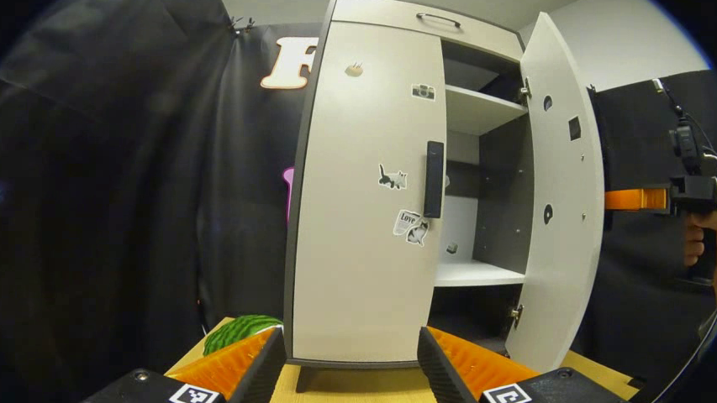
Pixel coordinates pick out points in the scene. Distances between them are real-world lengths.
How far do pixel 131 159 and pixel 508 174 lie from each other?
91.2 centimetres

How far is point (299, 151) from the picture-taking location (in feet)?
1.41

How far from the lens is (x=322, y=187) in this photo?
1.424ft

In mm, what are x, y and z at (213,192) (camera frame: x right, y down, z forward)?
(-485, -39, 811)

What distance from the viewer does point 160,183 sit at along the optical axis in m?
0.57

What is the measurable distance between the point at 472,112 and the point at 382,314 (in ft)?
1.88

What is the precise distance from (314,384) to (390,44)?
87.3cm

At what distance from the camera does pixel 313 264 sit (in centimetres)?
43.0

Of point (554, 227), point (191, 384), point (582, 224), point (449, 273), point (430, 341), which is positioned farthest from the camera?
point (449, 273)

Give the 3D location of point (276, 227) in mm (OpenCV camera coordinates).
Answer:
(-267, 96, 838)

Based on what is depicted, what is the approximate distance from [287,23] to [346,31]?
0.68 m

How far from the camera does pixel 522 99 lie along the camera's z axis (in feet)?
1.72

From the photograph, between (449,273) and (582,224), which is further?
(449,273)

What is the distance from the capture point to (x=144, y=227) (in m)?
0.51

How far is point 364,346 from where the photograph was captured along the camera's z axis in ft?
1.46

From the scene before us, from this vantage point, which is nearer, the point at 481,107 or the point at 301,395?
the point at 301,395

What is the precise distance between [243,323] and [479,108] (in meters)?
0.84

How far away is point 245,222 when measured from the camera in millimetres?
824

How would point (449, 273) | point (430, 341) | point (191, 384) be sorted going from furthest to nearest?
point (449, 273), point (430, 341), point (191, 384)

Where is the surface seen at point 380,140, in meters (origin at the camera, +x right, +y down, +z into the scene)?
(0.038, -0.119, 0.450)

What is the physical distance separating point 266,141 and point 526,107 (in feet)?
2.56

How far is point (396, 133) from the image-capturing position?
0.46 meters

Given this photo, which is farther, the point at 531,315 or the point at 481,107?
the point at 481,107
